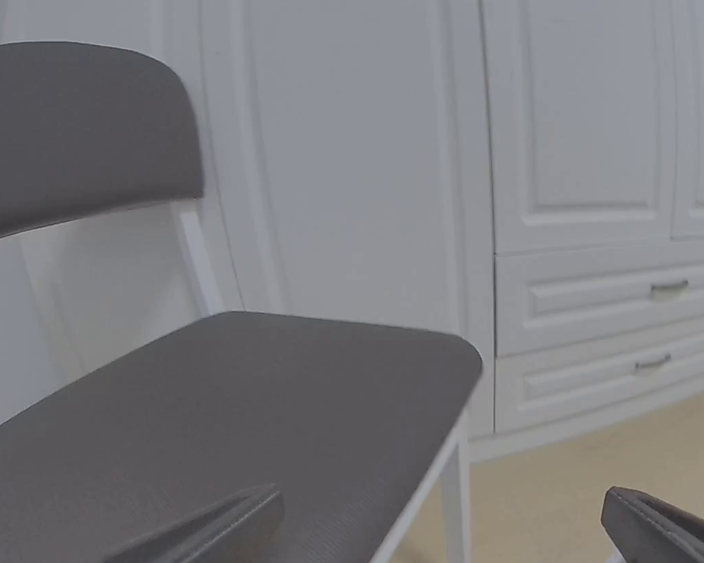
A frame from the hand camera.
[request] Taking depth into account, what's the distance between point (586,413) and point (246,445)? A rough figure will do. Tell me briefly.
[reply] Looks like 737 mm.
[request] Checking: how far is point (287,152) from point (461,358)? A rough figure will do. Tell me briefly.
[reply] Straight line: 378 mm.
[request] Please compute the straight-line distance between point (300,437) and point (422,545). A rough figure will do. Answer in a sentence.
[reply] I get 493 mm.
